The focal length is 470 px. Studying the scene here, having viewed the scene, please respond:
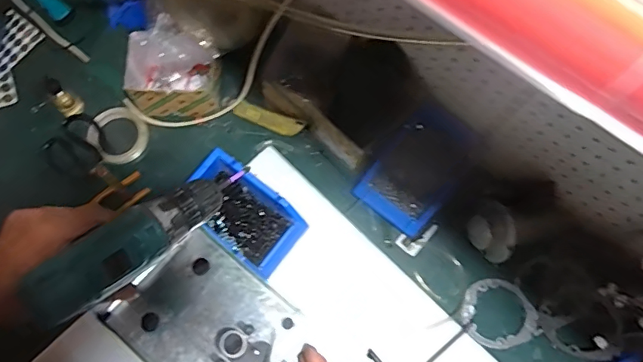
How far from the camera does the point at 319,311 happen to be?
0.729 meters

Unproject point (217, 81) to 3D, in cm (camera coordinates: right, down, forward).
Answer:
(-17.5, -16.5, 77.6)

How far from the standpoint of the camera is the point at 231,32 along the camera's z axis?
772mm

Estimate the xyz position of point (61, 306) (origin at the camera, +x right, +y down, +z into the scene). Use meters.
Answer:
(-0.197, 0.095, 0.334)

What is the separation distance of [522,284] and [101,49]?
2.623ft

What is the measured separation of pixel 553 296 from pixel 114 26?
0.830 m

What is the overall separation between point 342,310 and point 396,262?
117mm

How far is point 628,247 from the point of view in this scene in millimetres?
734

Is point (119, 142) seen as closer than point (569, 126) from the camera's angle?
No

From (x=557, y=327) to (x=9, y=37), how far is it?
1.026 metres

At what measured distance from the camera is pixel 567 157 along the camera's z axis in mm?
684

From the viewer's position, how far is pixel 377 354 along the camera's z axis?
71.2cm

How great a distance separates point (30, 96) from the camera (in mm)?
783

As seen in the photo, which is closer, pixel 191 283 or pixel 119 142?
pixel 191 283

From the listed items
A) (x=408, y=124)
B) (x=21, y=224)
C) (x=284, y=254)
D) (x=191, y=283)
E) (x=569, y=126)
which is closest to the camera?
(x=21, y=224)

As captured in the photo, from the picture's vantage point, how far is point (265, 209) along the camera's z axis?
75.2cm

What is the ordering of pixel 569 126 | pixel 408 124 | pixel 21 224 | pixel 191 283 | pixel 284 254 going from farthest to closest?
1. pixel 408 124
2. pixel 284 254
3. pixel 569 126
4. pixel 191 283
5. pixel 21 224

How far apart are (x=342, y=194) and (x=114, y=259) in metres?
0.487

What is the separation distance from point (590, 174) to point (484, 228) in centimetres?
14.9

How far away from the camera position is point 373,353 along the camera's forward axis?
706 mm

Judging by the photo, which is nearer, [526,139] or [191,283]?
[191,283]

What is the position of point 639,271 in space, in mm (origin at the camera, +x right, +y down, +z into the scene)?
(443, 129, 730)

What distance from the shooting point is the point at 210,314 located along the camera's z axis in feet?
1.576
